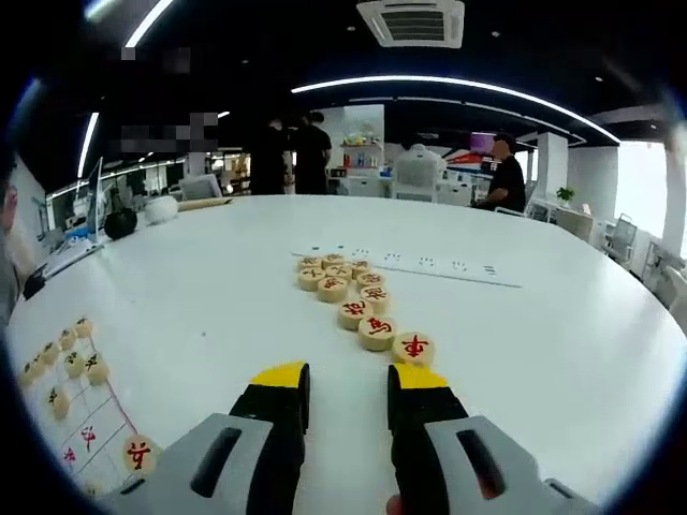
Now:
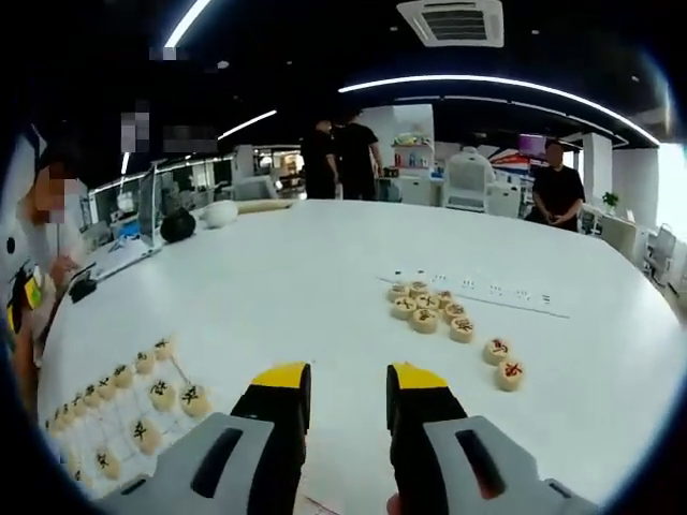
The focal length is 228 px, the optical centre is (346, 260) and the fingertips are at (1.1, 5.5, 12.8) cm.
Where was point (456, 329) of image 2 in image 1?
[366, 298]
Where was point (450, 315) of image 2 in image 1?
[362, 284]
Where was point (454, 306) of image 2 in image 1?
[370, 275]
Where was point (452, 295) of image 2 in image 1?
[369, 265]
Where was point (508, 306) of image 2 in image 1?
[442, 276]
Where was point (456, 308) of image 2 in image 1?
[372, 277]
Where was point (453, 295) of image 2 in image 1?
[371, 265]
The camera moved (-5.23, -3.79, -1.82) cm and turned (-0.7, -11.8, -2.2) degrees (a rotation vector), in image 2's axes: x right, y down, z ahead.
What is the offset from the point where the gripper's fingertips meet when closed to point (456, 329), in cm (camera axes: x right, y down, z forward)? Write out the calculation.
Same point in image 1: (366, 298)
Lens distortion: too large to triangulate
Estimated depth ≈ 19.3 cm
Right of the camera ≈ 10.5 cm
Down from the camera ≈ 6.7 cm
From the fingertips = (right, down, depth) - fingertips = (10.5, 6.7, 19.3) - (1.1, 5.5, 12.8) = (9.4, 1.2, 6.5) cm
If I closed now, would that point be between the fingertips? no
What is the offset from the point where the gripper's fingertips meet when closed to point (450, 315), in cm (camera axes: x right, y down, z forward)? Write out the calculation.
Same point in image 1: (362, 284)
Lens distortion: too large to triangulate
Estimated depth ≈ 21.4 cm
Right of the camera ≈ 10.7 cm
Down from the camera ≈ 5.8 cm
From the fingertips = (right, down, depth) - fingertips = (10.7, 5.8, 21.4) - (1.1, 5.5, 12.8) = (9.6, 0.3, 8.6) cm
If I closed now, would that point be between the fingertips? no
